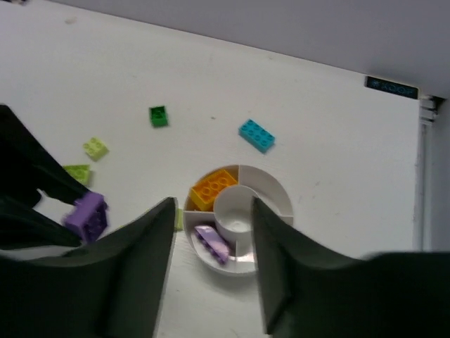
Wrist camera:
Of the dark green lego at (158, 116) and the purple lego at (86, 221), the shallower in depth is the purple lego.
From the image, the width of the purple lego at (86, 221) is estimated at 3.4 cm.
